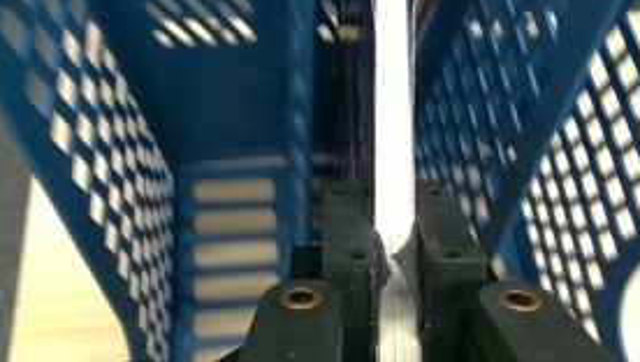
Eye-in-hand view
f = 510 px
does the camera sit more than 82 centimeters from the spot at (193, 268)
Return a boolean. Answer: False
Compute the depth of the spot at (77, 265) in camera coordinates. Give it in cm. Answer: 35.3
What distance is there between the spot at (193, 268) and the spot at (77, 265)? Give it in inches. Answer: 3.2
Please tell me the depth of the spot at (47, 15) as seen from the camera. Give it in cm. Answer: 17.0
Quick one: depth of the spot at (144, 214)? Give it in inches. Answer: 10.6
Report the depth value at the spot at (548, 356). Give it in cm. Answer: 6.0
